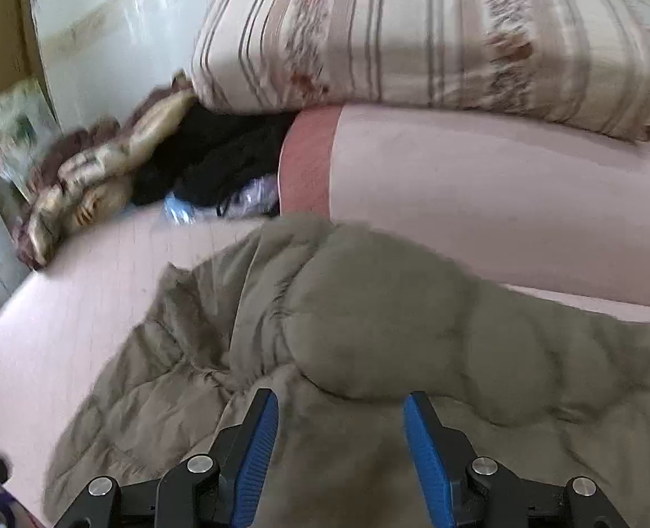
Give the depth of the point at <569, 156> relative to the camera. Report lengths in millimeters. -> 370
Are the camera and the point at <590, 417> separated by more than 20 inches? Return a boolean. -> false
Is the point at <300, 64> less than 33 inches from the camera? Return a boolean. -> true
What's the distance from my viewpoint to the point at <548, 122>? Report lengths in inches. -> 15.6
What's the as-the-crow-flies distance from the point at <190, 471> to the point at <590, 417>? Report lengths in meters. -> 0.242
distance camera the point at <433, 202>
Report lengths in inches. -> 17.1
